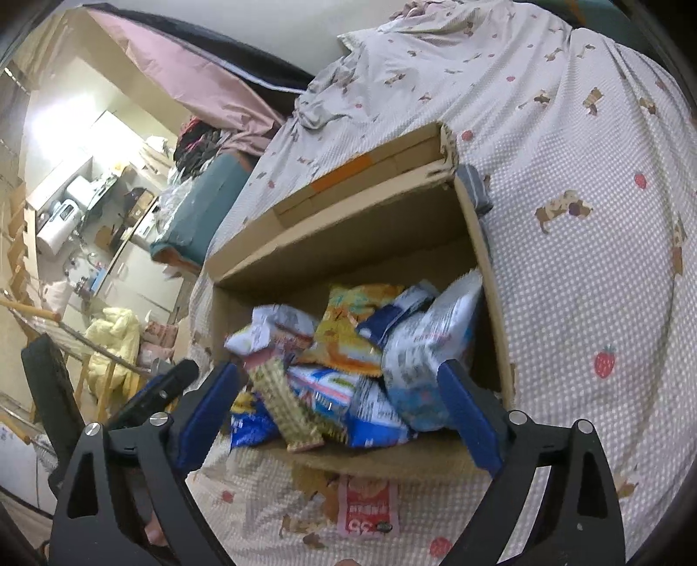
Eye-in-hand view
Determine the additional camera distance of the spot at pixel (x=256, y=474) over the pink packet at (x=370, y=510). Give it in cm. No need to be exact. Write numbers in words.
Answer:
Nine centimetres
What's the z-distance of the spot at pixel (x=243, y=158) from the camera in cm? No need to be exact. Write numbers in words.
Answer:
Seventy-nine centimetres
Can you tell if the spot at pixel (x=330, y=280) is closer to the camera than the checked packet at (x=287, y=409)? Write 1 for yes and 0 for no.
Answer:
0
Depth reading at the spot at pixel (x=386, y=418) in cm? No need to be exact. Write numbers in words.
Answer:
Twenty centimetres
